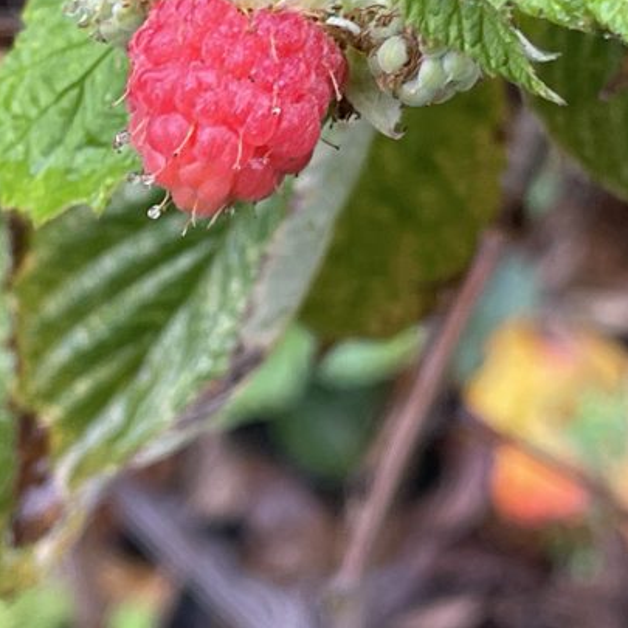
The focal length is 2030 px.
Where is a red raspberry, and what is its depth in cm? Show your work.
Location: (227, 96)
Endpoints: (155, 183), (300, 13)
Size in pixels = sqrt((300 - 155)**2 + (183 - 13)**2) = 223 px
Physical size ~ 1.7 cm
Distance = focal length * physical size / size in pixels = 2030 * 1.7 / 223 = 15.5 cm
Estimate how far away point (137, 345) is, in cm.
21.4
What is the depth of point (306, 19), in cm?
16.0
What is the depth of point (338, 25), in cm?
16.1
